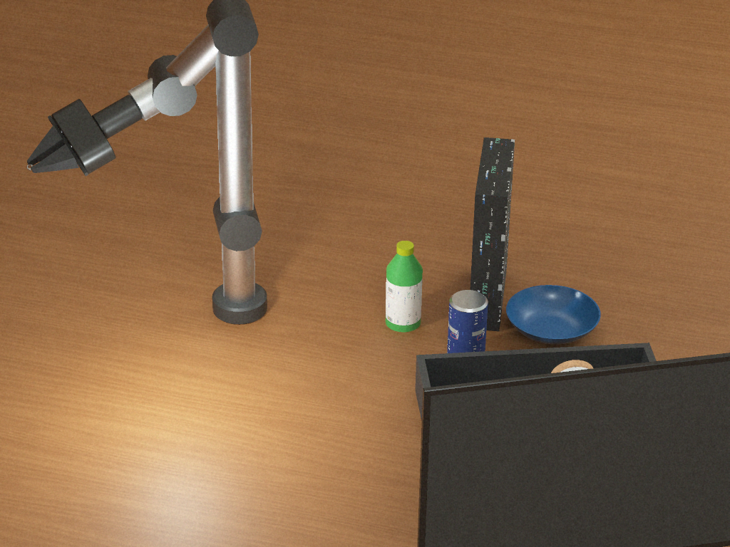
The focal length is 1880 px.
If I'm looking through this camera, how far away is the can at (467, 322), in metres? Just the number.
3.20
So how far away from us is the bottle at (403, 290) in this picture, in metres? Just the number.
3.29
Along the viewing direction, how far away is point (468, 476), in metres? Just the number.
2.56
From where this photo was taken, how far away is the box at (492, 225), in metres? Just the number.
3.22
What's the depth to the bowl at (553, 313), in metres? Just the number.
3.39
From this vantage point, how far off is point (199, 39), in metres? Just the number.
3.09
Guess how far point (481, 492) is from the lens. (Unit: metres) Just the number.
2.58
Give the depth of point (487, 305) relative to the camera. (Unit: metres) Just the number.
3.21
